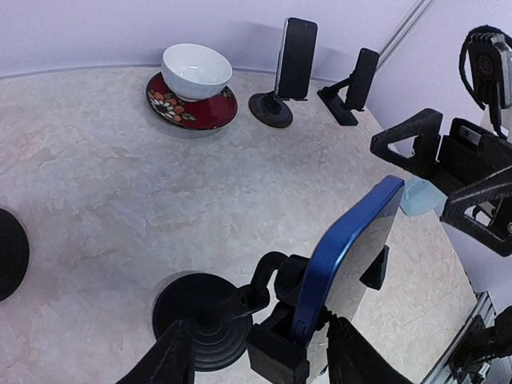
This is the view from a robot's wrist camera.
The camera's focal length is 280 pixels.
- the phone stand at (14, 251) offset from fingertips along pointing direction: 11.1 cm
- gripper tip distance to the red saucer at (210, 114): 41.5 cm
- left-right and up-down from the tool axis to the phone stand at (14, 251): left 26.3 cm, down 6.8 cm
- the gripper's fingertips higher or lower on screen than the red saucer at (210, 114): lower
